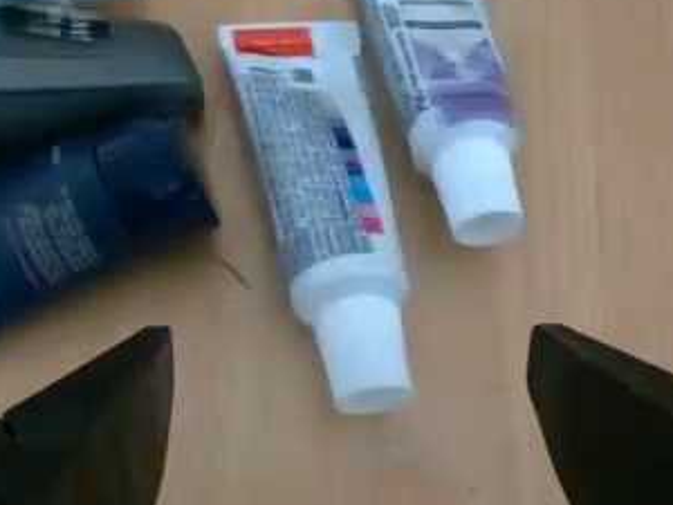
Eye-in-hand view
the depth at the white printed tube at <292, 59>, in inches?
7.1

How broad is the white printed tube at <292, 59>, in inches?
1.0

